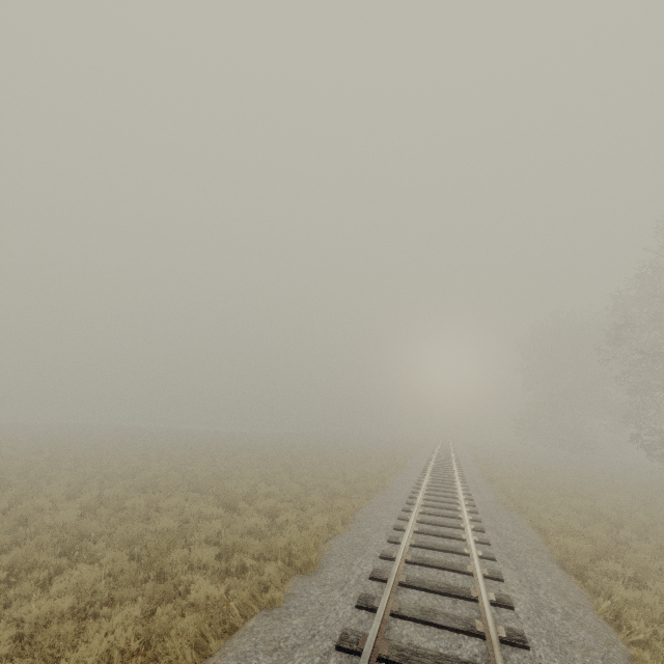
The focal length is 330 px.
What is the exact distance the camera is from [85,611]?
5715 millimetres

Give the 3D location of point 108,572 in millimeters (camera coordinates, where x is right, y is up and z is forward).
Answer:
(-4546, -4883, 6750)

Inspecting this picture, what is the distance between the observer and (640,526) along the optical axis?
11477 mm

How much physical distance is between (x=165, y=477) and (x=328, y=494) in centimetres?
753

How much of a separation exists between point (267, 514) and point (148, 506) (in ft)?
13.0

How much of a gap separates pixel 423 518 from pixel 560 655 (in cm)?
617

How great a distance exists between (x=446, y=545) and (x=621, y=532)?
781cm

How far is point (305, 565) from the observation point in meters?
7.02

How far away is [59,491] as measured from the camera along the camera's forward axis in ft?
39.4

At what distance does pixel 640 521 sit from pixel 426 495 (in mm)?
7367

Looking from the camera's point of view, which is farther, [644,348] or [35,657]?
[644,348]

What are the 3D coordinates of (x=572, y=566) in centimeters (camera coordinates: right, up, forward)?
(588, -575, 812)

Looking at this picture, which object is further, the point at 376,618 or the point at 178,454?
the point at 178,454

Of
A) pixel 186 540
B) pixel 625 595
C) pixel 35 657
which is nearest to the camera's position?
pixel 35 657

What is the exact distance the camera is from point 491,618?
4.90 metres

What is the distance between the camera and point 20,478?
14.6 metres

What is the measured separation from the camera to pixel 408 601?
5695 mm

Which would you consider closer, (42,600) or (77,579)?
(42,600)

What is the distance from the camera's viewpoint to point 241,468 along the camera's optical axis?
19.3 metres

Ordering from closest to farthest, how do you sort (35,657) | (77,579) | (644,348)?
(35,657), (77,579), (644,348)

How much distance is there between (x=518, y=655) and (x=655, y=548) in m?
8.86
